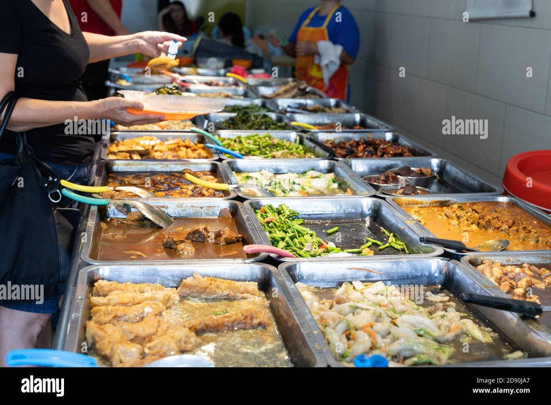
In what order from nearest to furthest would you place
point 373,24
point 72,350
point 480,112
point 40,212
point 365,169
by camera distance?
point 72,350, point 40,212, point 365,169, point 480,112, point 373,24

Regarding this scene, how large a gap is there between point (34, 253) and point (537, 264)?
208cm

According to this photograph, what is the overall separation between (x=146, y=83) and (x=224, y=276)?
3.83 m

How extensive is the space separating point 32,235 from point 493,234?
6.67 feet

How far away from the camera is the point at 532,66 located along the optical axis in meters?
3.75

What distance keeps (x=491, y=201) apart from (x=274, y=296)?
146cm

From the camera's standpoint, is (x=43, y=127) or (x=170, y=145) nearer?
(x=43, y=127)

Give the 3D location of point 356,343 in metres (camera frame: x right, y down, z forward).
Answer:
(0.23, 0.40, 1.57)

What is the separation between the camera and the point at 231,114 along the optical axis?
4.40 meters

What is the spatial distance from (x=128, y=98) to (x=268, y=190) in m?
0.83

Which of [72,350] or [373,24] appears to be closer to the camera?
[72,350]

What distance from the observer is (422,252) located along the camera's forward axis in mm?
2189

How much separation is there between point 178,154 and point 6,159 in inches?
41.5

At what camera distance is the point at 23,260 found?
2.41 meters

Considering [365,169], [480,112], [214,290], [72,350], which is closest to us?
[72,350]

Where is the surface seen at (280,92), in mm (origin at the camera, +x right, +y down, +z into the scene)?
(45, -1015, 5129)

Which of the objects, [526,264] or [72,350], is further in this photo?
[526,264]

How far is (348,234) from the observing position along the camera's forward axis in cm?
250

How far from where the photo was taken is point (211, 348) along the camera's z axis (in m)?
1.59

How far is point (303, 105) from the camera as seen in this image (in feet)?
16.1

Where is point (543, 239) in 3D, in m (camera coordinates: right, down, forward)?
(1.13, 0.16, 2.35)

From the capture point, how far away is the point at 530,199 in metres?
2.63
